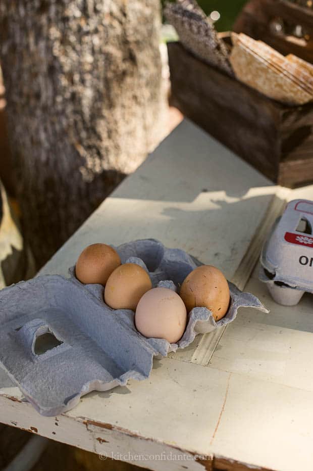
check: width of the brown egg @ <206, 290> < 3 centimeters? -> Nope
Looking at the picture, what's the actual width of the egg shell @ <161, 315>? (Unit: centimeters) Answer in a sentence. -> For the egg shell @ <161, 315>, the width is 4.4 centimeters.
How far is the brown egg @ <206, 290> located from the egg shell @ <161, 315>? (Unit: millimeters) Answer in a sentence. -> The vector from the brown egg @ <206, 290> to the egg shell @ <161, 315> has a length of 48 millimeters.
